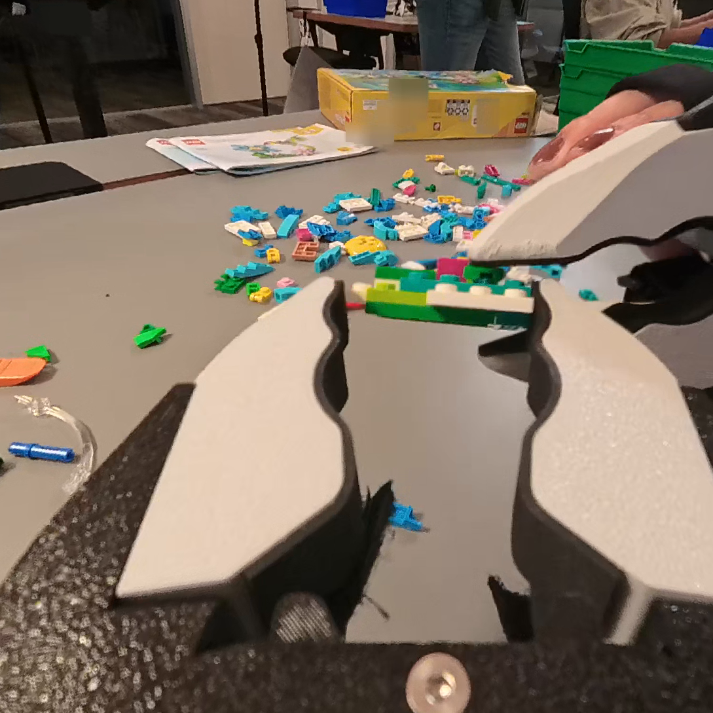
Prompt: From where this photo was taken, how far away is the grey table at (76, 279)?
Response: 36.0 centimetres

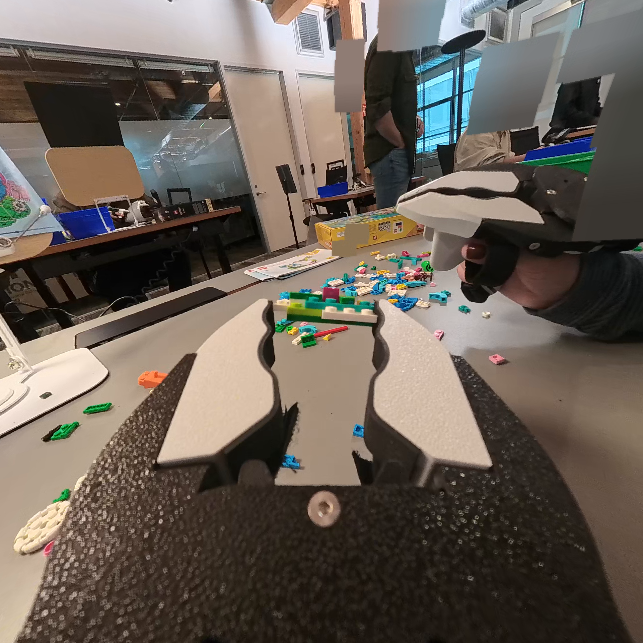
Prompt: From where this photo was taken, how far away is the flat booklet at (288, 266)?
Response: 63.5 centimetres

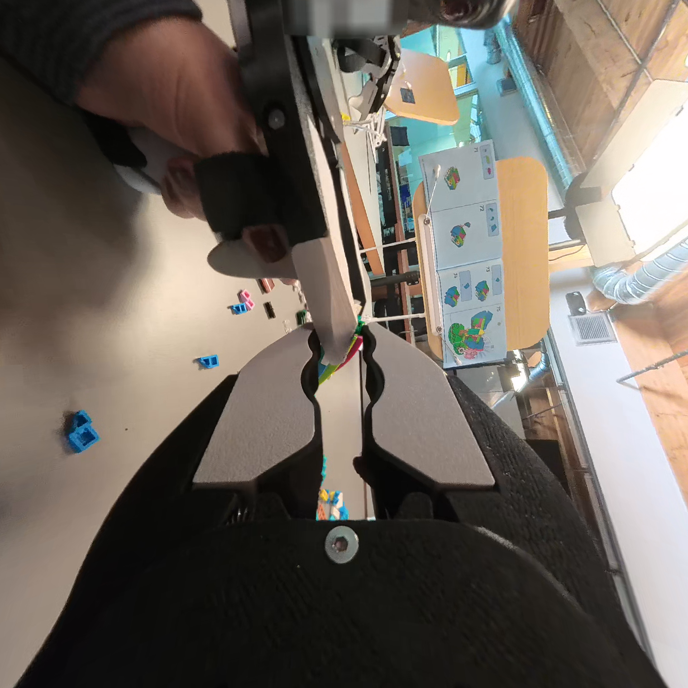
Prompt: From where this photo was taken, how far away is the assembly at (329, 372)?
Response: 14.0 centimetres

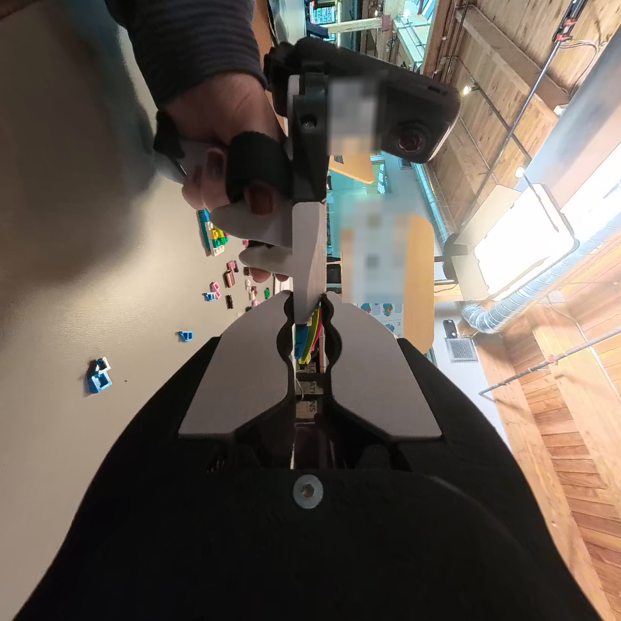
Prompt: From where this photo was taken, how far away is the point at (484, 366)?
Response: 388.8 centimetres

